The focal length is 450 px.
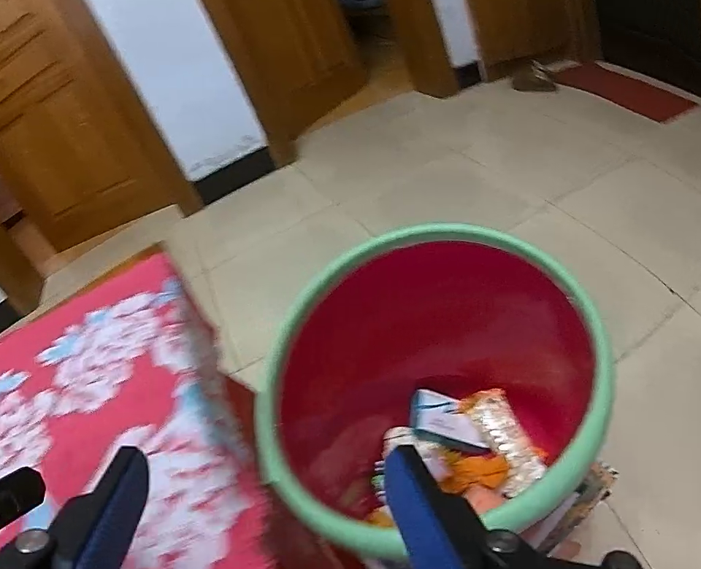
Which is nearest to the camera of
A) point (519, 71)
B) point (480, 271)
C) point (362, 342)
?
point (480, 271)

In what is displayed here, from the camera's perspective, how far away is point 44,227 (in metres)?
1.90

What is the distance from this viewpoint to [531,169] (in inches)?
54.97

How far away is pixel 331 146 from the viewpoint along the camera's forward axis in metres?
1.90

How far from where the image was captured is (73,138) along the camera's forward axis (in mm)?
1653

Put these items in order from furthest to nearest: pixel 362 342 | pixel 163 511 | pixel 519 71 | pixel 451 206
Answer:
pixel 519 71 → pixel 451 206 → pixel 362 342 → pixel 163 511

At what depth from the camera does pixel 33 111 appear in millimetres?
1529

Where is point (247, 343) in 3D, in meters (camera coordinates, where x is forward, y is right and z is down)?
(1.129, -0.266, 0.153)

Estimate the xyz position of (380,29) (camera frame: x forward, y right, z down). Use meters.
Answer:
(3.170, 0.322, -2.032)

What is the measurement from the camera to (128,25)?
129.7 centimetres

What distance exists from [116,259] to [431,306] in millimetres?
1700

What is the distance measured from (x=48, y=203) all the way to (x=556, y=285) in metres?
2.27

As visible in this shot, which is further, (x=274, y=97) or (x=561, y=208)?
(x=274, y=97)

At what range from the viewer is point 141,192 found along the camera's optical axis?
1862mm

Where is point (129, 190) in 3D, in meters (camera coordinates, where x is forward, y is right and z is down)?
(1.852, -0.989, -0.457)

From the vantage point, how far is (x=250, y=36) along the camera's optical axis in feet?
5.57

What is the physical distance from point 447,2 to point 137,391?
214.1 cm

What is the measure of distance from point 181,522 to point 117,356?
18.0 centimetres

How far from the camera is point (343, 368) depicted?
0.39 metres

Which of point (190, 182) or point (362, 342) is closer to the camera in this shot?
point (362, 342)

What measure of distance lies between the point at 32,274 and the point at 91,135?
727 mm

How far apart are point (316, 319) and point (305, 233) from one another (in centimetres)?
110.5
